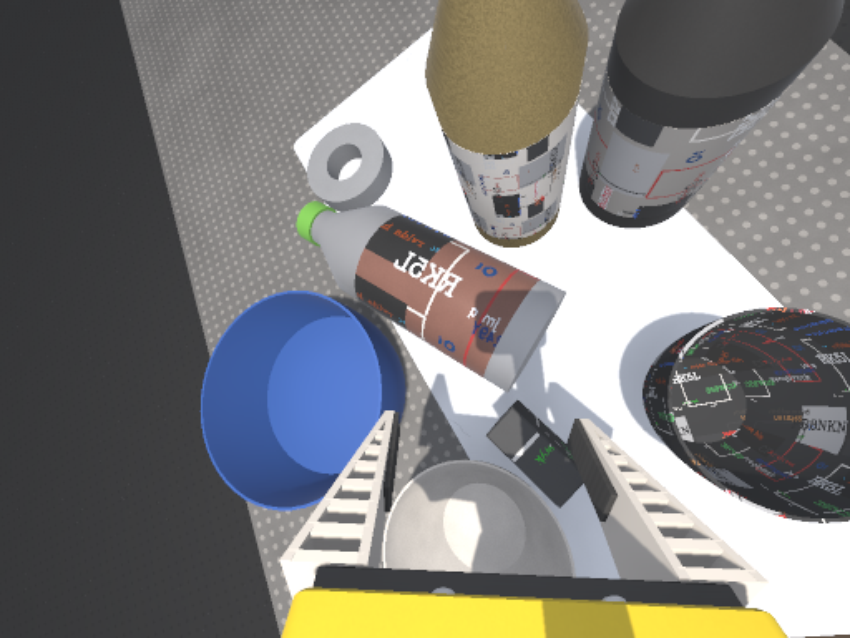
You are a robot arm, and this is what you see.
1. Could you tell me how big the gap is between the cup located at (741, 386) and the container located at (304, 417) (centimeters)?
13
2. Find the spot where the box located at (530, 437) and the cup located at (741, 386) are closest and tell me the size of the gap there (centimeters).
4
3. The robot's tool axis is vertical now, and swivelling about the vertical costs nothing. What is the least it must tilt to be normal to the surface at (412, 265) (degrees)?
3
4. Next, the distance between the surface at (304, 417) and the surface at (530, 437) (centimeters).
18
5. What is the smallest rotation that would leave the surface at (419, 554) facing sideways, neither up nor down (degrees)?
29
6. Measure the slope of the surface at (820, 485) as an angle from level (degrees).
86
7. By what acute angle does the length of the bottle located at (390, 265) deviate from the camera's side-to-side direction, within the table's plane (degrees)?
32
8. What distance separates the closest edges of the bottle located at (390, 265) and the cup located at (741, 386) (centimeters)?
5
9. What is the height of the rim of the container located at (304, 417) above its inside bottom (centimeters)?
5
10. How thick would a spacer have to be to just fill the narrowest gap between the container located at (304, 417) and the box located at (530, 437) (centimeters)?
6
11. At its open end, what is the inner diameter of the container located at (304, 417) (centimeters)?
13
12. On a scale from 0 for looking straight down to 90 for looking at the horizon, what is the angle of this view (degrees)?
20
